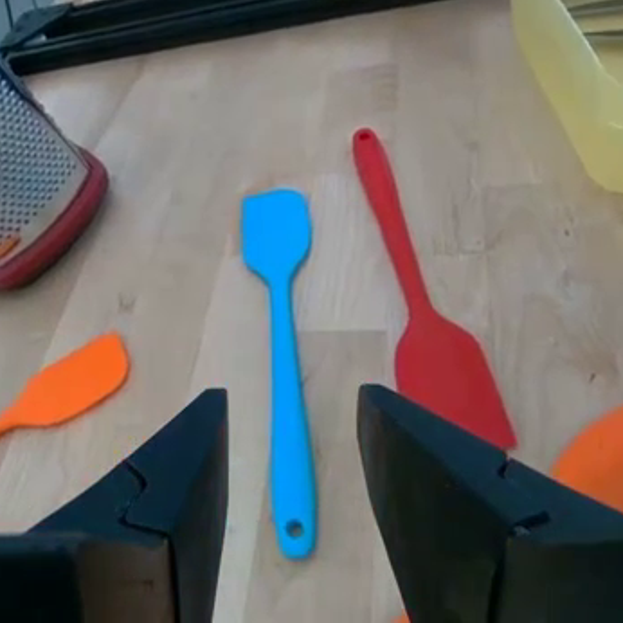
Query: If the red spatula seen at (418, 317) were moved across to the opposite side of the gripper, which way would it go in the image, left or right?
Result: left
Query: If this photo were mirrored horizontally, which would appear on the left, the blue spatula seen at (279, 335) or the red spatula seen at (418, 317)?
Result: the red spatula
